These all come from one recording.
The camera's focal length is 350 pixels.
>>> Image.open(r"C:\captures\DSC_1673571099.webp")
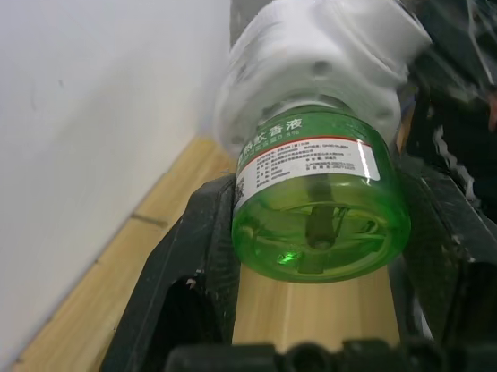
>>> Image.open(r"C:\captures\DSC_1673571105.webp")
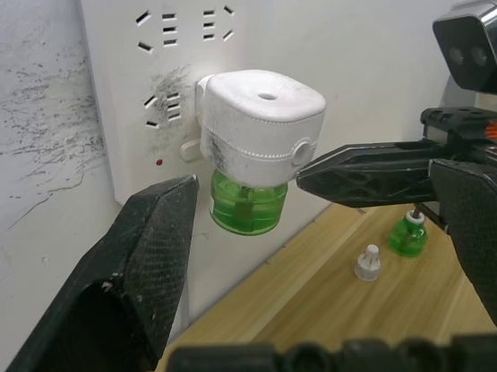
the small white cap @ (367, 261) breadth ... 2.7 cm
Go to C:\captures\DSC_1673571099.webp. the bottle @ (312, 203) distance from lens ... 7.1 cm
